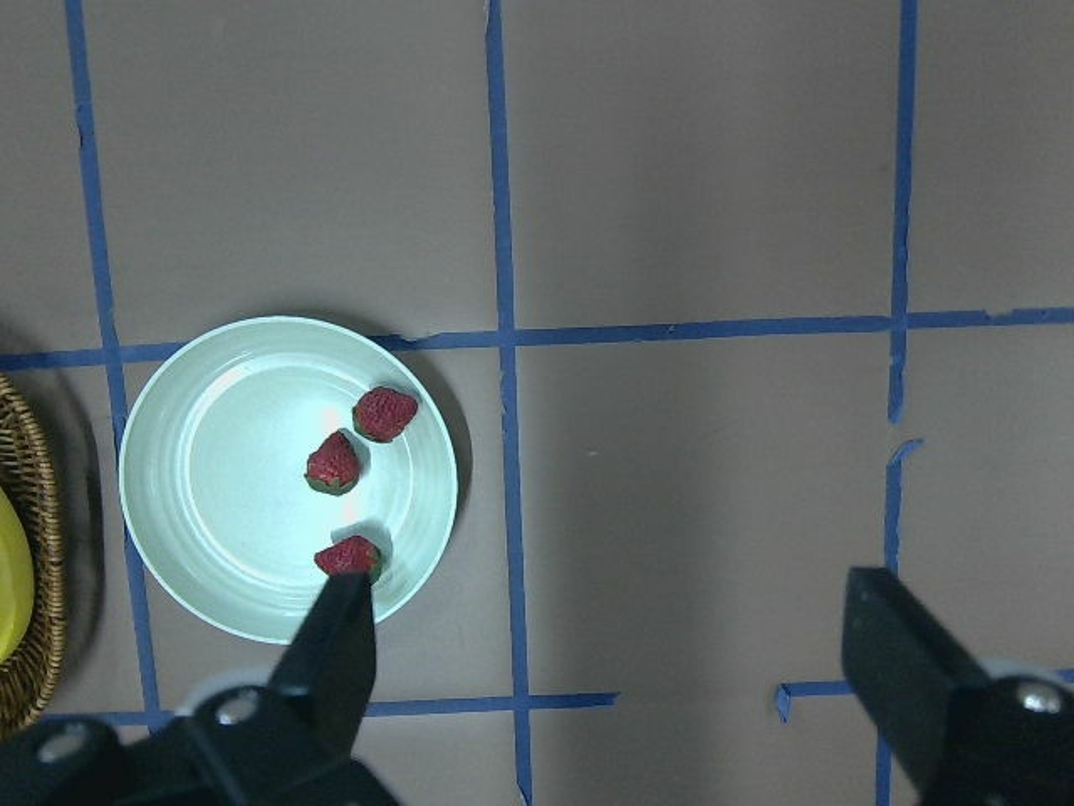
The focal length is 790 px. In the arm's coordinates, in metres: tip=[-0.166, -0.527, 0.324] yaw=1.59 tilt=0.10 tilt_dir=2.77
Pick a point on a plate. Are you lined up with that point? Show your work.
Plate: at (202, 506)
Going straight down, the gripper lands at: (562, 402)
Error right in the image: about -0.219 m
Error up in the image: about -0.059 m
Image right, in the arm's axes = (cos(yaw), sin(yaw)) = (cos(1.59), sin(1.59)) = (-0.019, 1.000)
Image up, in the arm's axes = (-sin(yaw), cos(yaw)) = (-1.000, -0.019)
Move = error right * image right + error up * image up = -0.219 * (-0.019, 1.000) + (-0.059) * (-1.000, -0.019) = (0.063, -0.218) m
Goal = tip + move = (-0.166, -0.527) + (0.063, -0.218) = (-0.103, -0.745) m
Distance to move = sqrt(0.063^2 + (-0.218)^2) = 0.227 m
Lined up (within 0.02 m)? 0.227 >= 0.02, so no
